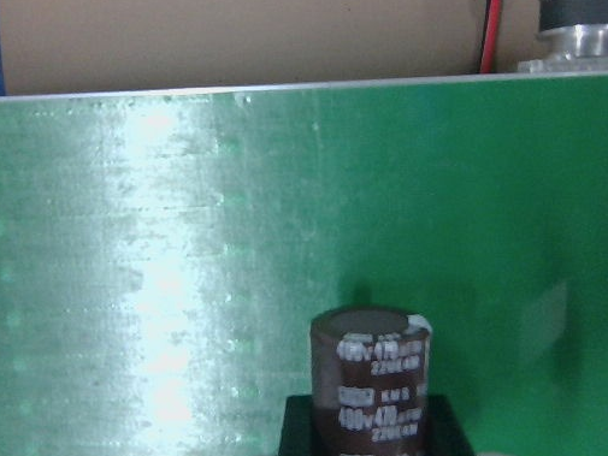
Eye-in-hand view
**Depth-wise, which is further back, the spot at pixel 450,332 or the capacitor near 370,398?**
The spot at pixel 450,332, I'd say.

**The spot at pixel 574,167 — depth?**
Looks like 142 mm.

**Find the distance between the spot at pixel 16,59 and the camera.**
Depth: 236 mm.

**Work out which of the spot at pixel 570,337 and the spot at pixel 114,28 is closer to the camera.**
the spot at pixel 570,337

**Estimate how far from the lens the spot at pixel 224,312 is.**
About 167 mm from the camera.

